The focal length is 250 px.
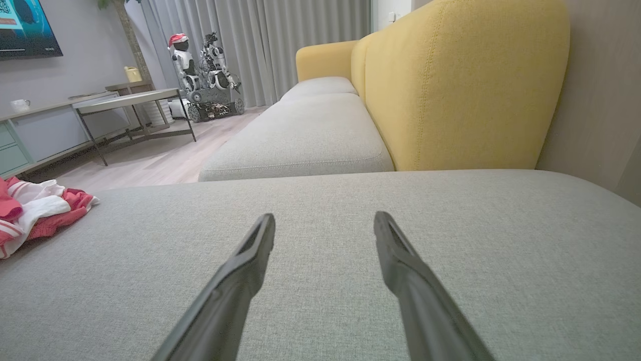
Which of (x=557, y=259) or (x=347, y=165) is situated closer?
(x=557, y=259)

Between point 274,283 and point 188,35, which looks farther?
point 188,35

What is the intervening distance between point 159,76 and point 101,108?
215.8 centimetres

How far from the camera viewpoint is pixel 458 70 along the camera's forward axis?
49.3 centimetres

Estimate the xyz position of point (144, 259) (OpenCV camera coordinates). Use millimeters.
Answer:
(-218, 97, 296)

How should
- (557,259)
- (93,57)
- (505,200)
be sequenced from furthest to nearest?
(93,57)
(505,200)
(557,259)

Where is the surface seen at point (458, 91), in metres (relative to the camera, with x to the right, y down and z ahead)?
(0.278, -0.178, 0.508)

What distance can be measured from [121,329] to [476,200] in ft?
1.45

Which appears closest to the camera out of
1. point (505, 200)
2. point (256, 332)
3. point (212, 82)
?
point (256, 332)

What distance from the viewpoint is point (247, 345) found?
19.0cm

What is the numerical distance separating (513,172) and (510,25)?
0.27 metres

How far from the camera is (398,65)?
2.192 ft

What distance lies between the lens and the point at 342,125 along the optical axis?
2.730 feet

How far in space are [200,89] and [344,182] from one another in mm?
3403

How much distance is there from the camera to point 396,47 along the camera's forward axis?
2.275 ft

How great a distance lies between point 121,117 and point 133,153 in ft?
1.98

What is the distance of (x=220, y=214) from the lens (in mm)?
368

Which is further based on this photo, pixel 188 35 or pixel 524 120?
pixel 188 35

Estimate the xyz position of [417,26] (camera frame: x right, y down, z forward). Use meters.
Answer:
(0.212, -0.335, 0.558)

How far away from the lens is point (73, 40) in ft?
7.85

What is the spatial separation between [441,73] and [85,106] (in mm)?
2378

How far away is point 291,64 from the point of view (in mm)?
3573

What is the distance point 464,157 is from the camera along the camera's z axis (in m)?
0.56
